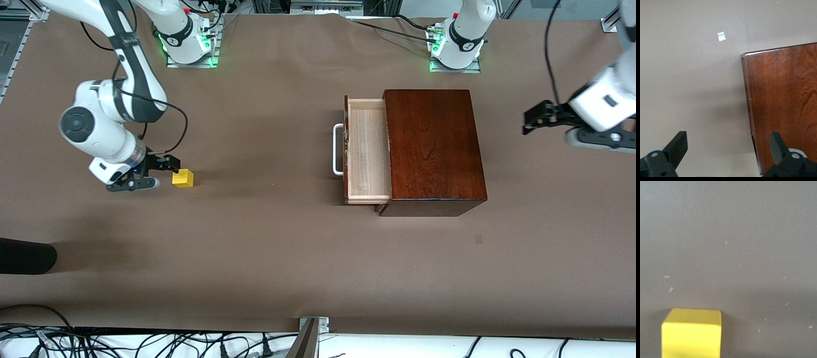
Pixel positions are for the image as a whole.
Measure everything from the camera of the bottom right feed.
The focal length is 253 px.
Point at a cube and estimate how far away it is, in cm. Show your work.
Position in the image: (692, 343)
Edge pixels: (661, 342), (720, 344)
Span in pixels = sqrt((720 - 661)**2 + (344 - 342)**2) = 59 px
Real span ~ 4.7 cm
Distance from the camera = focal length * real span / span in pixels = 253 * 4.7 / 59 = 20.2 cm
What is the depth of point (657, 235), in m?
0.238
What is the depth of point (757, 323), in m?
0.252
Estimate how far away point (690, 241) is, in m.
0.238
